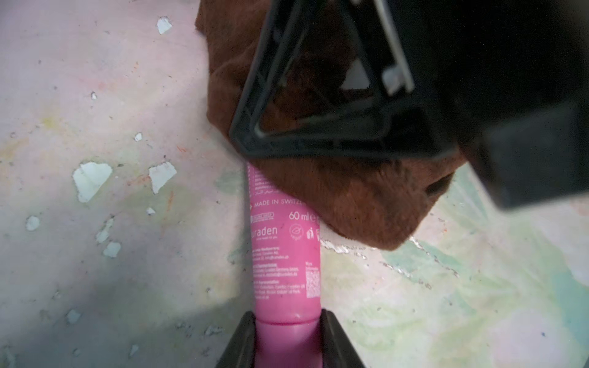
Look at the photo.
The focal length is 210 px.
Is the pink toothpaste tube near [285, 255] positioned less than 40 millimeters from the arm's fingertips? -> Yes.
